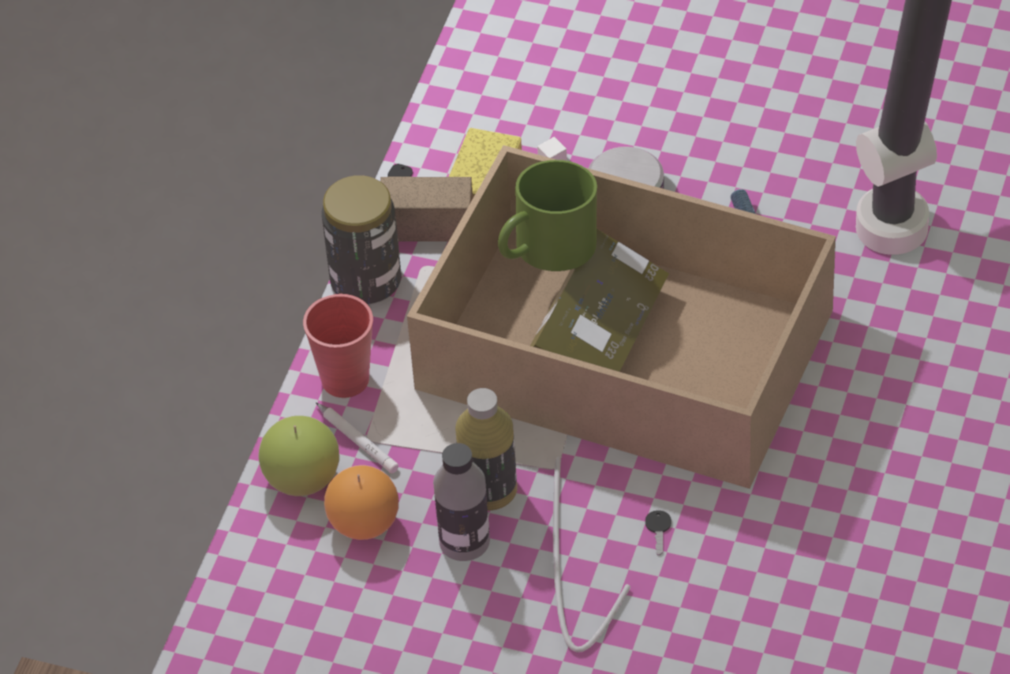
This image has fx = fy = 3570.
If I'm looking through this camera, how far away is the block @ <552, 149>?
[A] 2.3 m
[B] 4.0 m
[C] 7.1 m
B
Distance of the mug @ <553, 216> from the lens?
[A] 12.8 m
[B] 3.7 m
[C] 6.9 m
B
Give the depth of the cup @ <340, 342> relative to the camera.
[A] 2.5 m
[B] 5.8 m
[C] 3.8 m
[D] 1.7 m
C
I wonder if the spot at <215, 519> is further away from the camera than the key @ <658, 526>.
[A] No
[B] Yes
B
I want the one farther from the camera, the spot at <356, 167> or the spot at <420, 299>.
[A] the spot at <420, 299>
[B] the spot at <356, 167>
B
